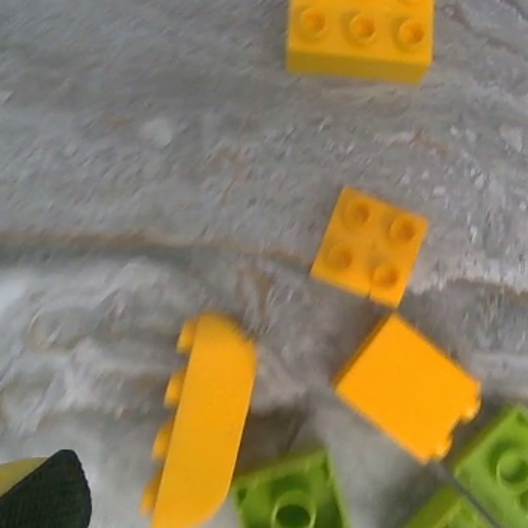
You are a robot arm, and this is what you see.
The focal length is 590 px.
Question: In image coordinates where y increases downward, which object has the smaller y value: the orange block at pixel 408,386 or the green square brick at pixel 291,513?
Answer: the orange block

Question: If this photo were printed on thin paper and viewed through the back against a light, would the green square brick at pixel 291,513 appear to the left or right of the orange block at pixel 408,386?
Answer: right

Question: Imagine looking back at the camera from the far side of the scene. Would the green square brick at pixel 291,513 be on your left or right compared to the orange block at pixel 408,386?
Answer: right

